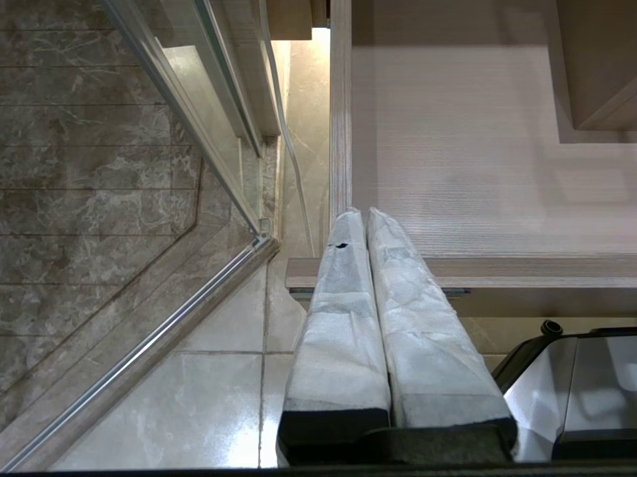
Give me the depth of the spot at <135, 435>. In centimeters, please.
61.0 cm.

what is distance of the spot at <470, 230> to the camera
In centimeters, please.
42.4 cm.

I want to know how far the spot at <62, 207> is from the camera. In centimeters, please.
69.4 cm.

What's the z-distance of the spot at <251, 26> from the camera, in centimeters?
46.5 cm.

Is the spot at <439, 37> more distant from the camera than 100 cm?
No.

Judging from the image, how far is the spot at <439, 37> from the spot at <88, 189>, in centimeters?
57.3 cm.

